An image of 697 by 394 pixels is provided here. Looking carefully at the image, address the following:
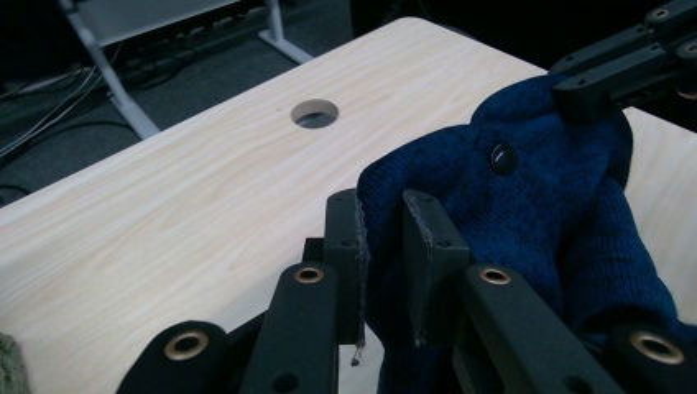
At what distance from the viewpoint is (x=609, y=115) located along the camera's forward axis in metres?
0.16

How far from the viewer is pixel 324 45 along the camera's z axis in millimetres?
1793

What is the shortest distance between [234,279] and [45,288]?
134 millimetres

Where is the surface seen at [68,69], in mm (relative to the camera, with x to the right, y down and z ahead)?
(-1313, -598, 1657)

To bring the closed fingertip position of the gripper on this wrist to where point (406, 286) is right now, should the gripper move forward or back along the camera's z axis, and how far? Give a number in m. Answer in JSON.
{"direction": "back", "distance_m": 0.025}

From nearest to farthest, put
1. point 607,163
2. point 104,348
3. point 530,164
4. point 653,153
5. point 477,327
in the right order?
point 477,327
point 530,164
point 607,163
point 104,348
point 653,153

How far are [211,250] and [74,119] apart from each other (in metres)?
1.61

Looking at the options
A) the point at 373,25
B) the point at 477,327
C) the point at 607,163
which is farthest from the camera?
the point at 373,25

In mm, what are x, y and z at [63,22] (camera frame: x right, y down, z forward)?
(-1239, -761, 1538)

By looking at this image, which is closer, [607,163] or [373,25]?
[607,163]

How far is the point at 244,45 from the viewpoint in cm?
178.9

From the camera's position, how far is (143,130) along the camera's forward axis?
1356mm

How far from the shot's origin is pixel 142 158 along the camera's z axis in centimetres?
33.3

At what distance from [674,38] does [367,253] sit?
6.94 inches

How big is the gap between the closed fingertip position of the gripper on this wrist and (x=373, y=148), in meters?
0.23

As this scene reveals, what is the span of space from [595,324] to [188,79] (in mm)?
1795

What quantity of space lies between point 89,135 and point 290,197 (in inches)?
58.19

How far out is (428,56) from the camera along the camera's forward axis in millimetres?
439

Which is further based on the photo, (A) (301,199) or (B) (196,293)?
(A) (301,199)

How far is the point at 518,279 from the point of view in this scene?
6.8 centimetres

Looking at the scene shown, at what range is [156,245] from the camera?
27.3cm

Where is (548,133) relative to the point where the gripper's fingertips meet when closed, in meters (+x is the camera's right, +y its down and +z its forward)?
(0.075, -0.034, 0.037)

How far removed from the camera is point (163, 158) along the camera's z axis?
0.33 m

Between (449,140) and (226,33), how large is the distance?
2060 millimetres

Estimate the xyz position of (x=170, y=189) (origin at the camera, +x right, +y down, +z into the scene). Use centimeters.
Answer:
(-15.5, -0.7, 30.9)

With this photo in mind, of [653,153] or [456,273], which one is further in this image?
[653,153]

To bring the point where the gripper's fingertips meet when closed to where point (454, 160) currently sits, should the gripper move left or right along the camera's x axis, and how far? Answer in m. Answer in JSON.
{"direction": "right", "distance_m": 0.021}
